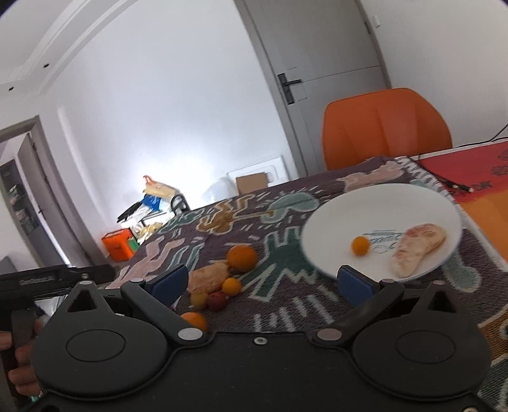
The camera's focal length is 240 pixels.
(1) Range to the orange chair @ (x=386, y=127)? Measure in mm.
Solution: 713mm
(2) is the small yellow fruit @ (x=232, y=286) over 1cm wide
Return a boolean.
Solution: True
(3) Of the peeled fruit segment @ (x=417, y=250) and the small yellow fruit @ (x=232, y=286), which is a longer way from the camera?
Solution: The small yellow fruit
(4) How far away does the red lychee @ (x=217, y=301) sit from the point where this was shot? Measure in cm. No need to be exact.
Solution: 28cm
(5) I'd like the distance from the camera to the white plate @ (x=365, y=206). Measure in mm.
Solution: 331mm
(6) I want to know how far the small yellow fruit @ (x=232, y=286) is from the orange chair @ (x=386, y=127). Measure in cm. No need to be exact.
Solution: 75cm
